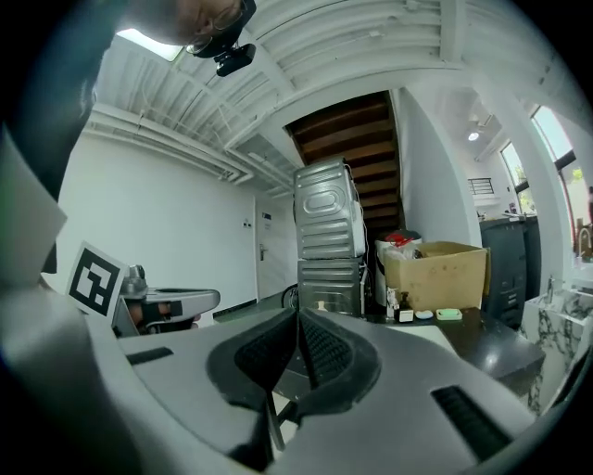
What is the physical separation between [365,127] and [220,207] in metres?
2.343

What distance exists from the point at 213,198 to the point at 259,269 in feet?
5.081

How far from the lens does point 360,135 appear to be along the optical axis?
4.509 ft

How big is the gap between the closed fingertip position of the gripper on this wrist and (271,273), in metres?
2.988

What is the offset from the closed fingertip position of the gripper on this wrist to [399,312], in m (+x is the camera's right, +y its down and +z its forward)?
(0.468, 0.284, 0.403)

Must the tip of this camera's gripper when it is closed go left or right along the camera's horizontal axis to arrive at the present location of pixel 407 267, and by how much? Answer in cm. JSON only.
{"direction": "right", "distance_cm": 53.7}

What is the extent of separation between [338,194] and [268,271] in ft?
7.578

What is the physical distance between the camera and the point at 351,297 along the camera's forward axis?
3.090 ft

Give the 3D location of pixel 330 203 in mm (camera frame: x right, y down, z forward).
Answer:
(255, -267, 1070)

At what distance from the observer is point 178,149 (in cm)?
140.3

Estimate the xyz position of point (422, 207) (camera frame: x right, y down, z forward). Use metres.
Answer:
(1.468, -0.358, 1.322)

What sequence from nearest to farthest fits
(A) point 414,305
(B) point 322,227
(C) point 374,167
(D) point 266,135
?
(A) point 414,305 → (B) point 322,227 → (D) point 266,135 → (C) point 374,167

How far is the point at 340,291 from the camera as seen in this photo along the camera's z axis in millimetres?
984

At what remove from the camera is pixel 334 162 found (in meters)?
1.071

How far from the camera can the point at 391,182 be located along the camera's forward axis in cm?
175.5

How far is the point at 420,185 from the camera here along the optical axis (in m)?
1.247

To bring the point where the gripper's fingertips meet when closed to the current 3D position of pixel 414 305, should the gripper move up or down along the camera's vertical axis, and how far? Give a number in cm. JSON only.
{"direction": "down", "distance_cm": 28.6}

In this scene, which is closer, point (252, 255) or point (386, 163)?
point (386, 163)

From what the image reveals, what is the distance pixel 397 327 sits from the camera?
0.473 metres

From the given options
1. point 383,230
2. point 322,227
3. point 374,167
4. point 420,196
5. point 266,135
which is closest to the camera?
point 322,227

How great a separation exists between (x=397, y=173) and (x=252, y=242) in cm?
262.3

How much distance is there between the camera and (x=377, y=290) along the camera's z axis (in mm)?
1455

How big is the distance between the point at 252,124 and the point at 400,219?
8.832 feet

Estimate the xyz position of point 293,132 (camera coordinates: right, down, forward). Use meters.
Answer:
(-0.059, -1.355, 1.558)

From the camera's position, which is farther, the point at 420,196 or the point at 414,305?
the point at 420,196

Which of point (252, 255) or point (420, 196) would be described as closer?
point (420, 196)

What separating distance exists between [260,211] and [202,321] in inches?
88.00
